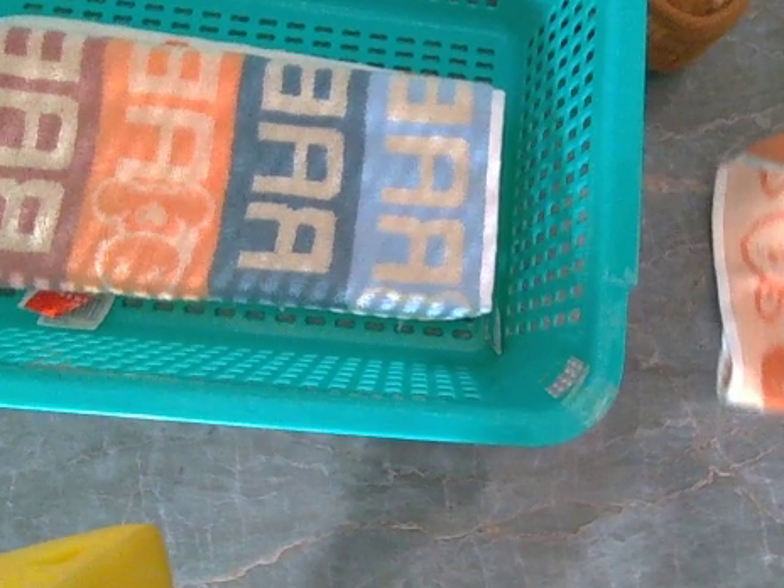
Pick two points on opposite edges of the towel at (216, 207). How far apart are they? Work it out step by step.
Actual size ≈ 12.3 cm
Edges: (210, 298), (229, 47)
Apparent size = √((229 - 210)² + (298 - 47)²) = 252 px
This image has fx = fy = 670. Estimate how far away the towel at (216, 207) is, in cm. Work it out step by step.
Distance from the camera = focal length · actual size / apparent size = 670 · 12.3 / 252 = 32.7 cm
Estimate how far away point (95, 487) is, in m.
0.319
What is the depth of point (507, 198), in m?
0.356
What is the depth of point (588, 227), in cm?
26.8
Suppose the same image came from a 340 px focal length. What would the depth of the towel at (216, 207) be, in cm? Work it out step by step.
Distance from the camera = focal length · actual size / apparent size = 340 · 12.3 / 252 = 16.6 cm
